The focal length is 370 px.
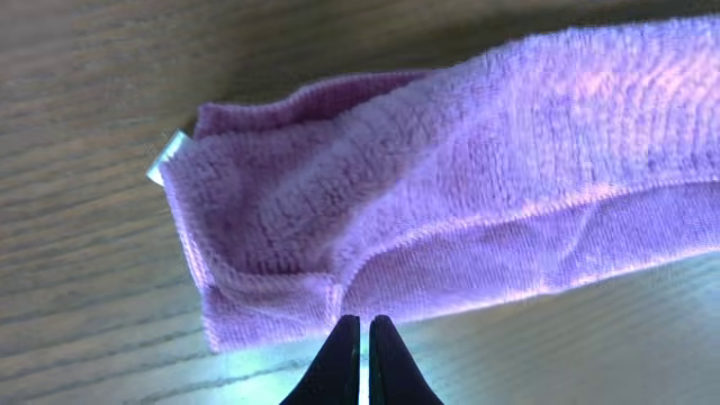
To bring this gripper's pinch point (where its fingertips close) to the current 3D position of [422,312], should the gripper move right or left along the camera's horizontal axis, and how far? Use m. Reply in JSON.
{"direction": "right", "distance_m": 0.026}

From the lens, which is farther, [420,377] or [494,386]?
[494,386]

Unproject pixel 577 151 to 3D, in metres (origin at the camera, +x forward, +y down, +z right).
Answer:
(0.155, -0.022, 0.092)

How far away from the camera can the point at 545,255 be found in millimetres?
162

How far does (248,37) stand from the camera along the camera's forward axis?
0.479 ft

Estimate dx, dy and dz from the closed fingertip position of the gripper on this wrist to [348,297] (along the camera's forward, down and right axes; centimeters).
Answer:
(5.2, 0.4, -0.5)

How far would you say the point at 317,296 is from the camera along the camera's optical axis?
0.415 feet

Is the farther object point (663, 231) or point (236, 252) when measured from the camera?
point (663, 231)

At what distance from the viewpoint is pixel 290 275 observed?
121 millimetres

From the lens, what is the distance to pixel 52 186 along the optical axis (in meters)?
0.140

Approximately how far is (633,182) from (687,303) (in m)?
0.083

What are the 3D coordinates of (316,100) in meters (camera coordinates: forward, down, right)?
(0.139, -0.039, -0.018)

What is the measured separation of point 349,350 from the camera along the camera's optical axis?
0.072 metres

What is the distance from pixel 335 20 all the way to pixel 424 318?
13.0 centimetres

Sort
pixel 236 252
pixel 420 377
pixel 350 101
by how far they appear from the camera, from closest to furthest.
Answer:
1. pixel 420 377
2. pixel 236 252
3. pixel 350 101

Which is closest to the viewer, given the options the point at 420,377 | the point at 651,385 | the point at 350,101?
the point at 420,377

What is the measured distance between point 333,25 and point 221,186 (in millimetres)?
81

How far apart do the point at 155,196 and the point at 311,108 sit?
0.072 m

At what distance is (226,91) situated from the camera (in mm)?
147

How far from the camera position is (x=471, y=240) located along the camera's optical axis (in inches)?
6.22

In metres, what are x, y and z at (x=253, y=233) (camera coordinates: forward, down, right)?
(0.122, 0.010, -0.036)

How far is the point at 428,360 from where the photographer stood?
0.172 metres

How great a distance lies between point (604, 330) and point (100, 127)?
0.249 meters

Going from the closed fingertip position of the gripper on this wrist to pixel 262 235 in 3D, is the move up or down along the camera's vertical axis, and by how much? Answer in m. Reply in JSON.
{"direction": "up", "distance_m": 0.023}

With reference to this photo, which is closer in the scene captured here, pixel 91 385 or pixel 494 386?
pixel 91 385

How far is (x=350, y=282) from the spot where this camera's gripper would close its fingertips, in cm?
5.1

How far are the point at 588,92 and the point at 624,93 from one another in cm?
1.8
